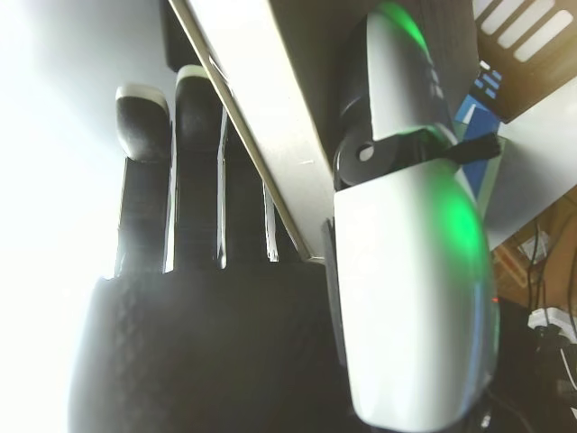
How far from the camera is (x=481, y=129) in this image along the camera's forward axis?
30.1cm

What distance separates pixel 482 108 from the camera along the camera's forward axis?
0.30 metres
